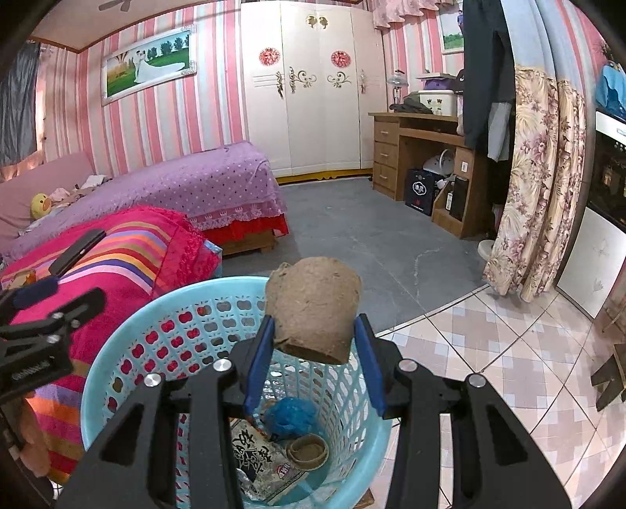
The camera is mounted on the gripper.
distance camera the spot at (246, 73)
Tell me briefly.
In this image, the depth of the spot at (246, 73) is roughly 5.8 feet.

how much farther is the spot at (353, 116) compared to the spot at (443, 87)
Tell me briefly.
The spot at (353, 116) is farther from the camera than the spot at (443, 87) by 3.2 feet.

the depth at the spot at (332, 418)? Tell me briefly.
The distance between the lens and the spot at (332, 418) is 0.8 feet.

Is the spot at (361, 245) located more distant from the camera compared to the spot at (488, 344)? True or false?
true

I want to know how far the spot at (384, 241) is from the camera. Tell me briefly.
The distance from the camera to the spot at (384, 241) is 4.4 feet.

